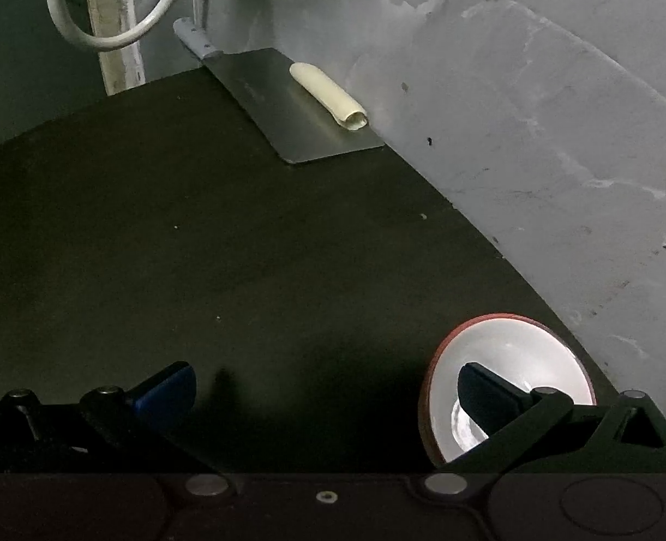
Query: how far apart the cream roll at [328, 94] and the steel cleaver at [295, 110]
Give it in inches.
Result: ~1.1 inches
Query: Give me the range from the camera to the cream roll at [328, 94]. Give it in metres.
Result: ~0.289 metres
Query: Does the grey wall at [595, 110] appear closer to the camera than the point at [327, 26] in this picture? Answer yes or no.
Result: yes
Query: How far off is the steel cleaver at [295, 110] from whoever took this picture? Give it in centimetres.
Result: ~29.4 centimetres
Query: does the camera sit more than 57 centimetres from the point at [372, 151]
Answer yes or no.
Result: no
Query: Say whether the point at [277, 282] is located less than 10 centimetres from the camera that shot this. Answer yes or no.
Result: no
